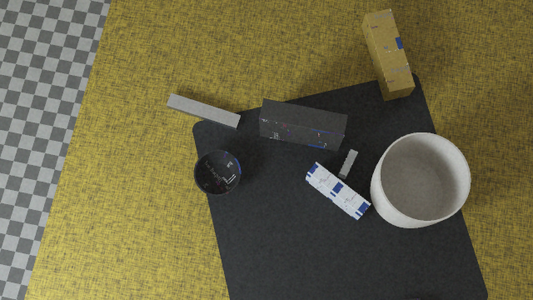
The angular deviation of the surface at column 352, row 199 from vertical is 89°.
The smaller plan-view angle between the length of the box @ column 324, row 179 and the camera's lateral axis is 39°.
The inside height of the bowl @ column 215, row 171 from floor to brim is 1.2 inches.
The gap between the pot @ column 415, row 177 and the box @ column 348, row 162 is 1.6 inches.
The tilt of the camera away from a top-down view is 14°.
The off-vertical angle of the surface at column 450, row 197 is 4°.
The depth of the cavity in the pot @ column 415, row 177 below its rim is 5.1 inches.
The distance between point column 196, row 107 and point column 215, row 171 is 4.9 inches.
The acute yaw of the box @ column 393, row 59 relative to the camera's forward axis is 13°.
